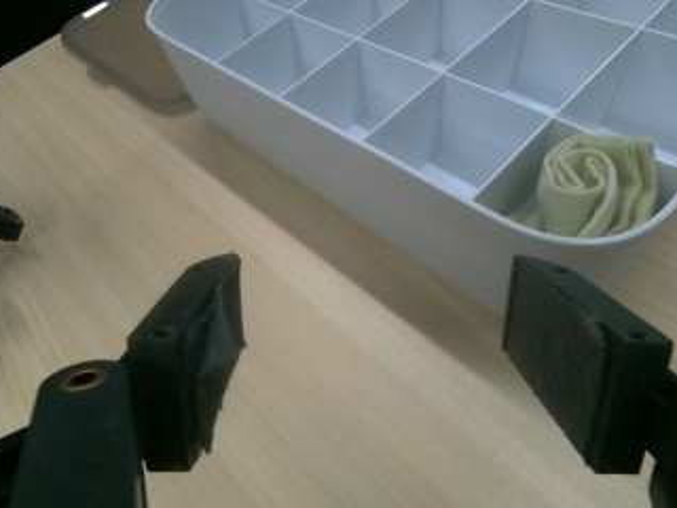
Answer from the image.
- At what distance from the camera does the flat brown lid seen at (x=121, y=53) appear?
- 422 mm.
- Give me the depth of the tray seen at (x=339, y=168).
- 222 mm.
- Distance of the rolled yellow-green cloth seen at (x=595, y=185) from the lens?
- 180 mm.
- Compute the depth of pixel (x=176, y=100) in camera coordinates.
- 365 mm.
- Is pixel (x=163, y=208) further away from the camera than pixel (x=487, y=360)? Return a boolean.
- True
